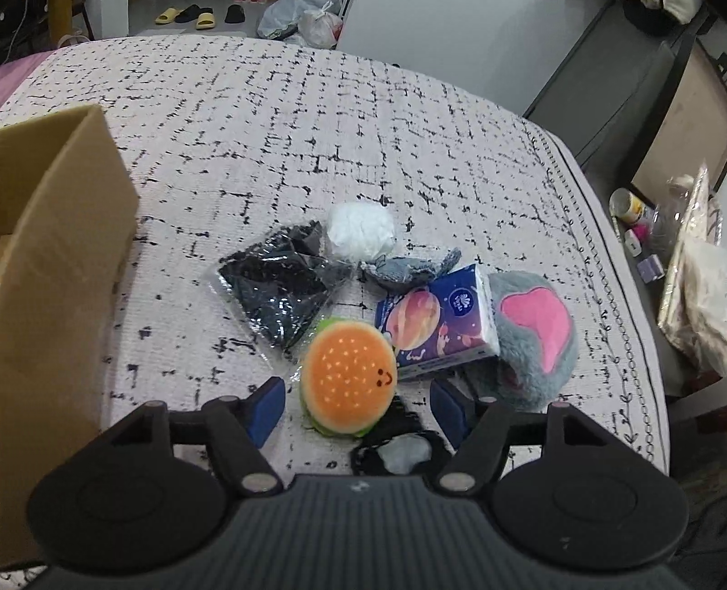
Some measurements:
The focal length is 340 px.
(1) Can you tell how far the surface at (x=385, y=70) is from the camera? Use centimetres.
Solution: 39.0 centimetres or so.
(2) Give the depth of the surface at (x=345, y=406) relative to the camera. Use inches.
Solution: Roughly 6.0 inches.
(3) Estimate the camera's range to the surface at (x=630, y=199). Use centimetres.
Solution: 46.4 centimetres from the camera.
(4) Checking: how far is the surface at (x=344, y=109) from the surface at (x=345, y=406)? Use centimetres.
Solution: Best guess: 29.7 centimetres.
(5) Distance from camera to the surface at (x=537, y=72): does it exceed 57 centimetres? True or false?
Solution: true
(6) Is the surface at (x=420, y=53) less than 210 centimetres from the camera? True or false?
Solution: true
